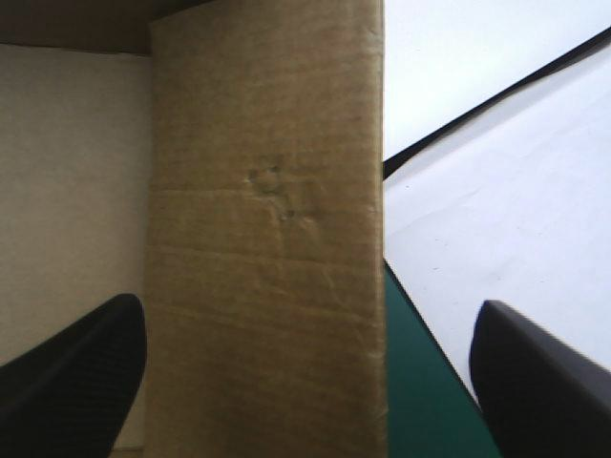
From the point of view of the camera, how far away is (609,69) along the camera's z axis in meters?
0.272

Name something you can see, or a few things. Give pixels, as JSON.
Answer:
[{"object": "box", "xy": [267, 191]}]

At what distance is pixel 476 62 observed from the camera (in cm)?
25.9

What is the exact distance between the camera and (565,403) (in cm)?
8.3

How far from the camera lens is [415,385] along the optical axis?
237 millimetres

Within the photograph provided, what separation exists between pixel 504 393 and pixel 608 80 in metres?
0.240

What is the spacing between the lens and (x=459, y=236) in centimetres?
25.3

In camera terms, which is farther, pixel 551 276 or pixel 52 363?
pixel 551 276

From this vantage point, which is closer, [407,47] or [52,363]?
[52,363]

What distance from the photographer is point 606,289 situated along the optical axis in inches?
10.47

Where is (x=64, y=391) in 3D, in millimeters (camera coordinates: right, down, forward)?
(-43, 33, 85)

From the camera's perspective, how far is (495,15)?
0.858 ft

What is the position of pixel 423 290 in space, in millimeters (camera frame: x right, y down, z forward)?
(62, 44, 247)

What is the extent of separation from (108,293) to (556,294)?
0.747 feet

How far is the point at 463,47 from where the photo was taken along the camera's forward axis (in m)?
0.258

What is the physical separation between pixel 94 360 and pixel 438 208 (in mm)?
196

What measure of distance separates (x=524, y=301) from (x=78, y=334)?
0.232 metres
